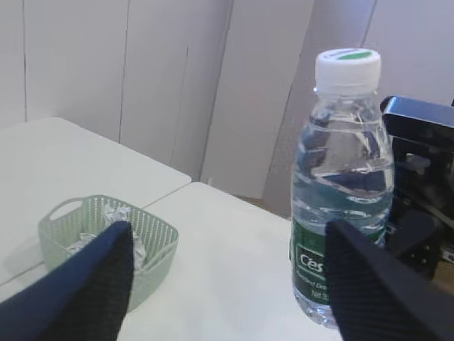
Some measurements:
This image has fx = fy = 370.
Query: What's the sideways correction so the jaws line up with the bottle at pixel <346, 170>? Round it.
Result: It's 0.06 m to the right.
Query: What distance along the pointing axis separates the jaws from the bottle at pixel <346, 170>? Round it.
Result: About 0.08 m along the axis.
